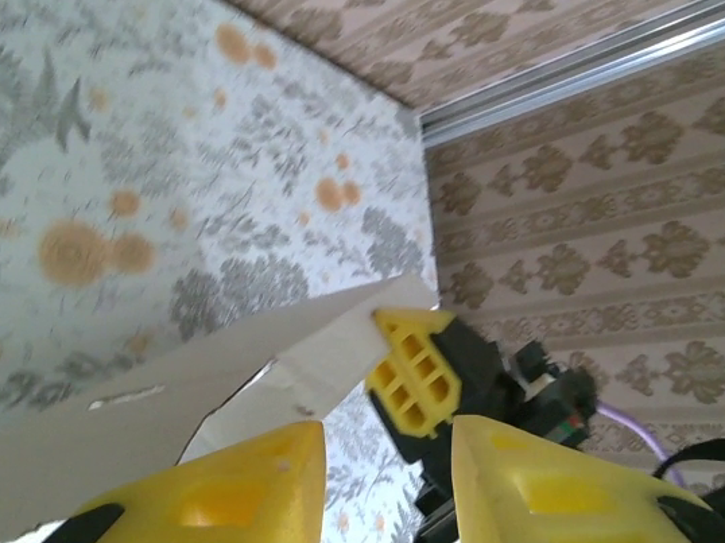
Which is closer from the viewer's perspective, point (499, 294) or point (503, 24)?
point (503, 24)

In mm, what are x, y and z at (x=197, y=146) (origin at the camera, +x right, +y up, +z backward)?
(-145, 110, -462)

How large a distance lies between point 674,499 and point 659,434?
0.622 m

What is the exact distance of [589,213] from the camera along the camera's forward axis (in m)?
0.664

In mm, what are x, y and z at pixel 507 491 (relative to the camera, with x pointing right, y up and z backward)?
(18, -28, -66)

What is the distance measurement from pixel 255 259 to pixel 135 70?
0.612ft

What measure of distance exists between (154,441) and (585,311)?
0.596m

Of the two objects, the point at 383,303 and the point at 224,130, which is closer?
the point at 383,303

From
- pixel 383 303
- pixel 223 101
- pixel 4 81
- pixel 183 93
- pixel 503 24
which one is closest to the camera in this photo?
pixel 383 303

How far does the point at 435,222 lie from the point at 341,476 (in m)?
0.424

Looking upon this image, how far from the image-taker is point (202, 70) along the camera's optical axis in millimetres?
480

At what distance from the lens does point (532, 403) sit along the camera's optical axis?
218mm

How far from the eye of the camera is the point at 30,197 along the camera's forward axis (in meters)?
0.351

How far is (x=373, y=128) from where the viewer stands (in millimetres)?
681

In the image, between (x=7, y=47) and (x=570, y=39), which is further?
(x=570, y=39)

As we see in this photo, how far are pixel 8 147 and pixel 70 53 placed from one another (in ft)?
0.301

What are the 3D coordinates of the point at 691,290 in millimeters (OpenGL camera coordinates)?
(374, -22, -580)

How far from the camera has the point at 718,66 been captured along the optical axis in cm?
58.4

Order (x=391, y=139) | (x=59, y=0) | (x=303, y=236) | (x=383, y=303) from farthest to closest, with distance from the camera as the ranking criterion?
(x=391, y=139) > (x=303, y=236) > (x=59, y=0) > (x=383, y=303)

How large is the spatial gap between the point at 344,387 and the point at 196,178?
0.314 m

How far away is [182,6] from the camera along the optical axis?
47.4 centimetres

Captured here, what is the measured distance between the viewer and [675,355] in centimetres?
58.3

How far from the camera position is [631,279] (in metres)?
0.623
